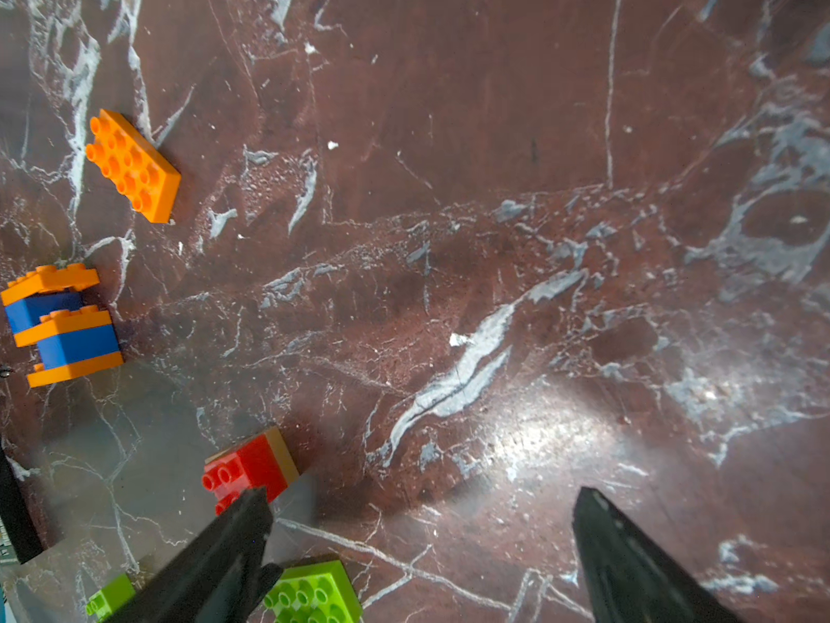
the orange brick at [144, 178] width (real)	1.2 in
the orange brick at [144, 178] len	2.6 in
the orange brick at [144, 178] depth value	7.8 in
